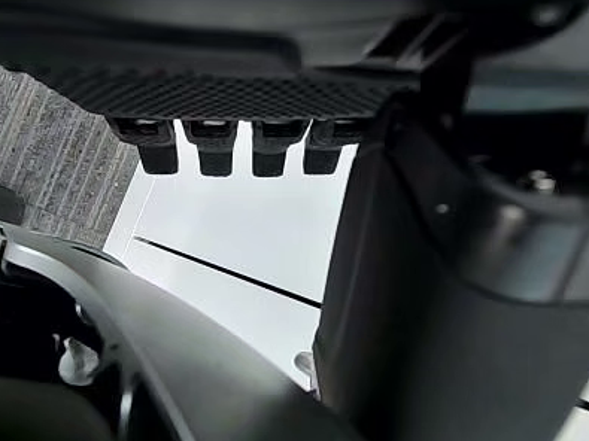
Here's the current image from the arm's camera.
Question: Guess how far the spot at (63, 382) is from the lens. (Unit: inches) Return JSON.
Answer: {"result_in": 2.7}

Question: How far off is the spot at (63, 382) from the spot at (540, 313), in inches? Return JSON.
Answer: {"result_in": 2.8}

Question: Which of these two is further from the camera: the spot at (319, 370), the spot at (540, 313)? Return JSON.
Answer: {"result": "spot at (319, 370)"}

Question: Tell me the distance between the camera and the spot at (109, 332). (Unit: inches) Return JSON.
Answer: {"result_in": 2.7}

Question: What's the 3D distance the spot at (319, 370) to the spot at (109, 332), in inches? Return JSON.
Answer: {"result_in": 1.4}

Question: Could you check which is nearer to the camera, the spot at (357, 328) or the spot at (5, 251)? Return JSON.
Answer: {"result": "spot at (357, 328)"}

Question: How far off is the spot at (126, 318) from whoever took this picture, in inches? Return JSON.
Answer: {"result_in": 2.7}

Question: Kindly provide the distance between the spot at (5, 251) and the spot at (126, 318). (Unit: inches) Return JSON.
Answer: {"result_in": 1.8}

